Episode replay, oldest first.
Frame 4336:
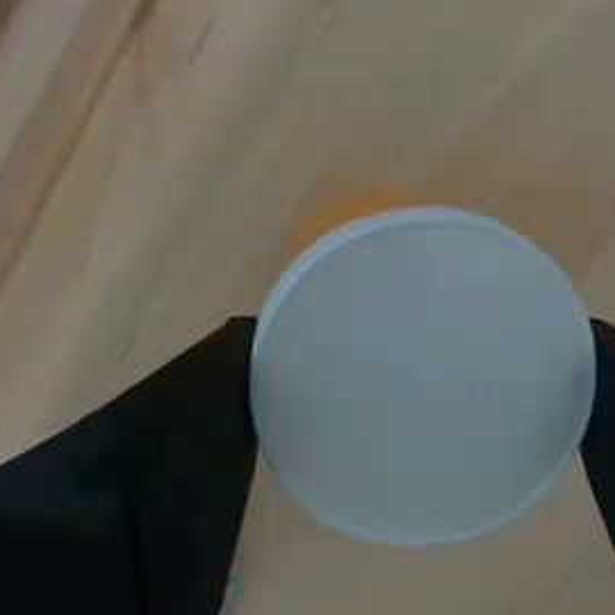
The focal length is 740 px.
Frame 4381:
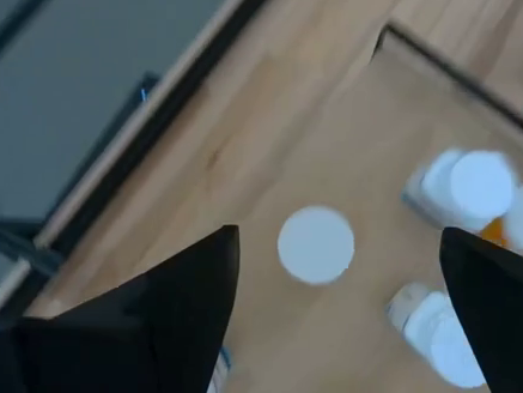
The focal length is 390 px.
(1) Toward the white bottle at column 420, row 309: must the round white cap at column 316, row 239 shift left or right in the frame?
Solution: right
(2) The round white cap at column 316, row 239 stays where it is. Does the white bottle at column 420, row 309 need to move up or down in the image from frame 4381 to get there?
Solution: up
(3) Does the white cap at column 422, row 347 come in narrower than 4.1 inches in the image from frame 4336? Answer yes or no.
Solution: Yes
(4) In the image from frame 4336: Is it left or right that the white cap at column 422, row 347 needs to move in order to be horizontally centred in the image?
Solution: left
